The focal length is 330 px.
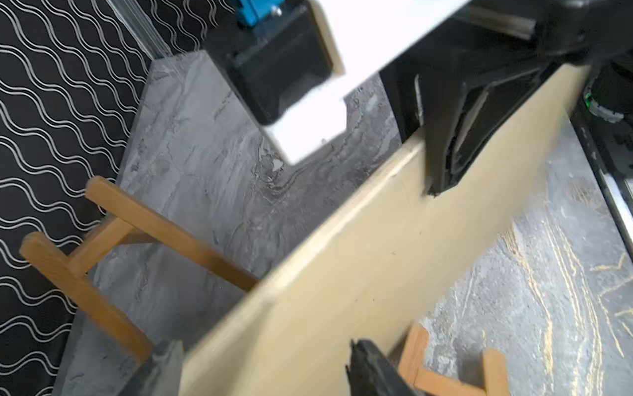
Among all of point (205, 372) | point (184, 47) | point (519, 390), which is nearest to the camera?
point (205, 372)

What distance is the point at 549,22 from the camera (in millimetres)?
123

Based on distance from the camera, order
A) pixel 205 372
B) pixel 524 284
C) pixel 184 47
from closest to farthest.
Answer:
pixel 205 372 < pixel 524 284 < pixel 184 47

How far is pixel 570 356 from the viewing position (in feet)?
1.270

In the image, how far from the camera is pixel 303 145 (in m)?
0.106

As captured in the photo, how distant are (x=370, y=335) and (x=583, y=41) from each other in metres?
0.228

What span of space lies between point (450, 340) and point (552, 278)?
12.8 cm

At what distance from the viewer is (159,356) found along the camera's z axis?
0.082 metres

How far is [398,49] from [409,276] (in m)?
0.200

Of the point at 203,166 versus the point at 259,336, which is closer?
the point at 259,336

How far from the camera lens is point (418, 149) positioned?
16.4cm

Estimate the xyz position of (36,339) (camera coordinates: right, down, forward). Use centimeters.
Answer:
(-39.8, 18.8, 43.5)

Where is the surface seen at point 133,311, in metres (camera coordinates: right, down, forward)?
(-0.277, 0.159, 0.477)

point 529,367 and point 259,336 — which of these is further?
point 529,367

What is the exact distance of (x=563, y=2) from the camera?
120 millimetres

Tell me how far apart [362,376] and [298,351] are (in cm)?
10.2

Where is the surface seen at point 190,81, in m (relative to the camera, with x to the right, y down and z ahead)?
(-0.265, -0.228, 0.652)

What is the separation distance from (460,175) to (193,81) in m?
0.610

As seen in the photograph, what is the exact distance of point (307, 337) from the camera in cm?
18.4

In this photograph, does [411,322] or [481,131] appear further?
[411,322]

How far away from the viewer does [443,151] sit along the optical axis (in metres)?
0.160

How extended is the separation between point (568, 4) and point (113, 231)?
331mm

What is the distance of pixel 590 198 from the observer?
17.37 inches
